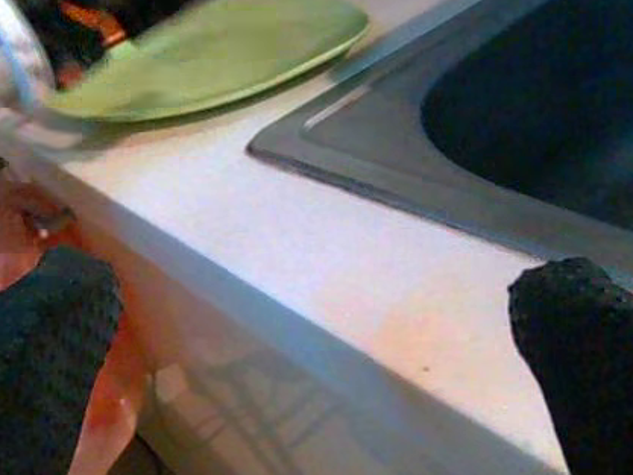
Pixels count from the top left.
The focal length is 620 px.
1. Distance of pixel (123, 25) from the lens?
25.6 centimetres
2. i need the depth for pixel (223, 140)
33.9 centimetres
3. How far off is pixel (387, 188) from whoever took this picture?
26.4 centimetres
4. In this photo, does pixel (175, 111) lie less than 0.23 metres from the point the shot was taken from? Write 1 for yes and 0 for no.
0
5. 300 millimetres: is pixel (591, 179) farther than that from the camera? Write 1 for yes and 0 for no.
1
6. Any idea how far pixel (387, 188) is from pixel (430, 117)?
9.4 centimetres
